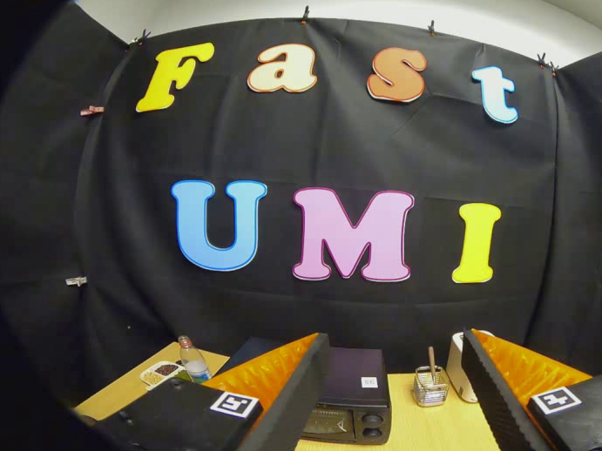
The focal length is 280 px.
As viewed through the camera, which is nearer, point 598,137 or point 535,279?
point 598,137

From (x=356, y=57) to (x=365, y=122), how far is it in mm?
278

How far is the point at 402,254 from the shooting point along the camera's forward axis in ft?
2.581

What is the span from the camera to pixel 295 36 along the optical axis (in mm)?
776

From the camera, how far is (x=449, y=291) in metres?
0.774

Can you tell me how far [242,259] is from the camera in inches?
33.81

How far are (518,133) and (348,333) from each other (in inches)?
38.15

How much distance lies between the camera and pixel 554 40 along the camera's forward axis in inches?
23.54

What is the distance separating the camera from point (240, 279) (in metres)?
0.867

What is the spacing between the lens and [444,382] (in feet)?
1.795

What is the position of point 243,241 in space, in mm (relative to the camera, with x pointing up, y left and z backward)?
(-57, 180, -852)

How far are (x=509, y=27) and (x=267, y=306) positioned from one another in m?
1.605

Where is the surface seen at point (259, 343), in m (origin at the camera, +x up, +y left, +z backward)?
(-0.368, 0.143, -0.715)

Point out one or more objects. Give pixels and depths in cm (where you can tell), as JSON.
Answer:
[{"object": "bottle", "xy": [191, 360], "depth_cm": 58.2}, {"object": "wooden table", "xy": [435, 447]}, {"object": "toaster oven", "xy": [355, 405], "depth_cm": 38.6}, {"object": "white container", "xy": [456, 368]}]

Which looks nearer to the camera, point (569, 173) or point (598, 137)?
point (598, 137)

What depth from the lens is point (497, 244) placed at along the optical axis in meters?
0.734

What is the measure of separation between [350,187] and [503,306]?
70.7cm
